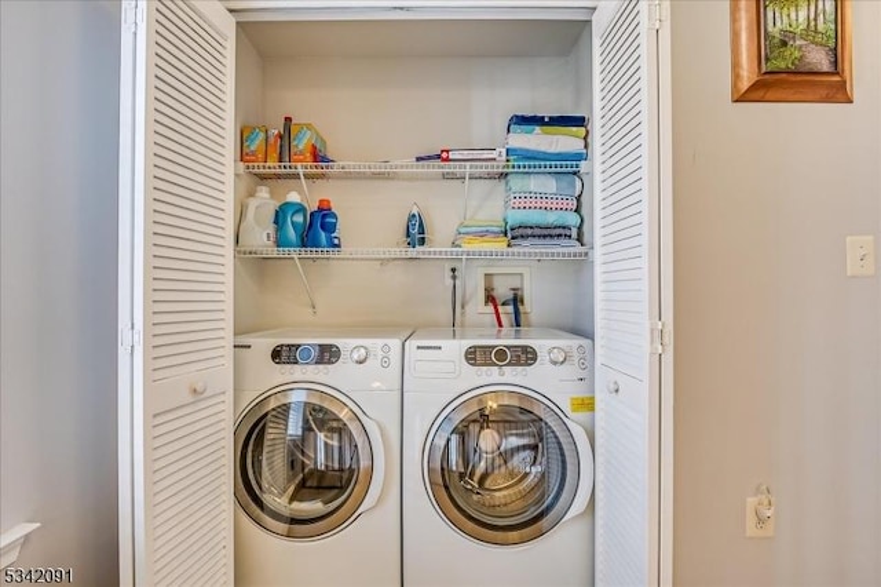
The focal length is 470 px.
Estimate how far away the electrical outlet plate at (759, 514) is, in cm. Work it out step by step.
Edge pixels: (759, 495), (759, 537)
Real span: about 13.3 cm
Span in the image = 537 - 495 = 42 px
Distance from the camera = focal length * real span / span in the image = 470 * 13.3 / 42 = 148.8 cm
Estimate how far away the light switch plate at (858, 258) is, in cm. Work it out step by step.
Edge pixels: (860, 235), (860, 276)
Real span: about 13.0 cm
Span in the image = 276 - 235 = 41 px
Distance from the camera = focal length * real span / span in the image = 470 * 13.0 / 41 = 149.0 cm
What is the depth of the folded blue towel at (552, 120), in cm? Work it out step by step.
Edge pixels: (508, 120), (587, 120)
Real span: about 33.5 cm
Span in the image = 587 - 508 = 79 px
Distance from the camera = focal length * real span / span in the image = 470 * 33.5 / 79 = 199.3 cm
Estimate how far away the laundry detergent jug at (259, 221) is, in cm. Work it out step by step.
Edge pixels: (259, 185), (256, 249)
Real span: about 27.3 cm
Span in the image = sqrt((259 - 256)^2 + (249 - 185)^2) = 64 px
Distance from the camera = focal length * real span / span in the image = 470 * 27.3 / 64 = 200.5 cm
